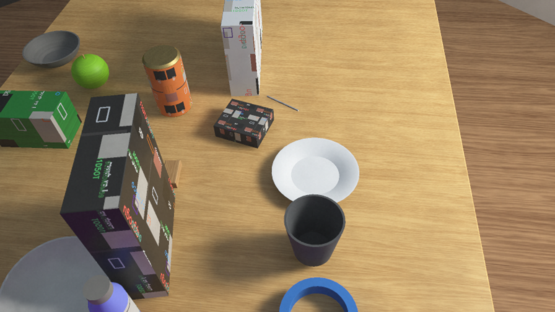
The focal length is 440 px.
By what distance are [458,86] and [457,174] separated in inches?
59.22

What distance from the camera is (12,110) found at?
740 mm

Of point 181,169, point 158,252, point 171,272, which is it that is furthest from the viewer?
point 181,169

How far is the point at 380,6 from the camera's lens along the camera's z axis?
1.049 m

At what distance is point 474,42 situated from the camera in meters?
2.281

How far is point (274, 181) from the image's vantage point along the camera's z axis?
70.0 centimetres

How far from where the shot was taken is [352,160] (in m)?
0.725

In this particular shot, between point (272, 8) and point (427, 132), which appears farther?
point (272, 8)

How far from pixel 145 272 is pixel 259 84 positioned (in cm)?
46.3

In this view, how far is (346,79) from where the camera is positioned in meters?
0.881

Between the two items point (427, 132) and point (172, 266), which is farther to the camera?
point (427, 132)

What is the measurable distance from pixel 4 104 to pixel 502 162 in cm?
171.7

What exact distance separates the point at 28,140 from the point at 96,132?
14.10 inches

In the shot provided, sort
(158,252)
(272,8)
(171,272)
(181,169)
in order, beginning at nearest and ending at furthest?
1. (158,252)
2. (171,272)
3. (181,169)
4. (272,8)

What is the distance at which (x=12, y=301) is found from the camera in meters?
0.574

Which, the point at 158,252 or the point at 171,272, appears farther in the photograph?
the point at 171,272

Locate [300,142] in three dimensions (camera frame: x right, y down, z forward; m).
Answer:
(0.039, -0.024, 0.754)

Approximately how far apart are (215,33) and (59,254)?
23.20 inches

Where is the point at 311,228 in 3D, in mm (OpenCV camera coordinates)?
(50, 107, 647)

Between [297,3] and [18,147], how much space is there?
0.689 m

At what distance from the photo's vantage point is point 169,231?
642mm

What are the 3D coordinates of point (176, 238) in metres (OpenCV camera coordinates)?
(-0.153, 0.125, 0.658)

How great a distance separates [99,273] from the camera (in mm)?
613
